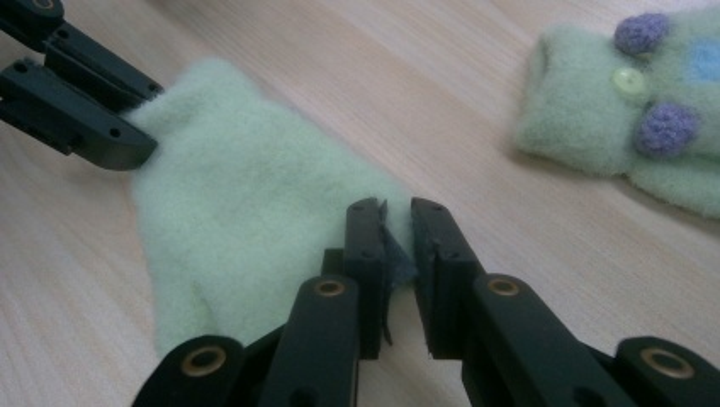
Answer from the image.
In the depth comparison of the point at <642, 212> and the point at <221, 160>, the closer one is the point at <221, 160>.
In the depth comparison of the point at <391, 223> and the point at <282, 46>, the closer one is the point at <391, 223>.
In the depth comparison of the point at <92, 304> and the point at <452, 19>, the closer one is the point at <92, 304>.
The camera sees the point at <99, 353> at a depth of 12.0 centimetres.
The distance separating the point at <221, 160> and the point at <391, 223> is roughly 4.9 centimetres.
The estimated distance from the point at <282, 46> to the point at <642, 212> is 15.6 centimetres.
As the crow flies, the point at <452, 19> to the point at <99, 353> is 18.9 centimetres.
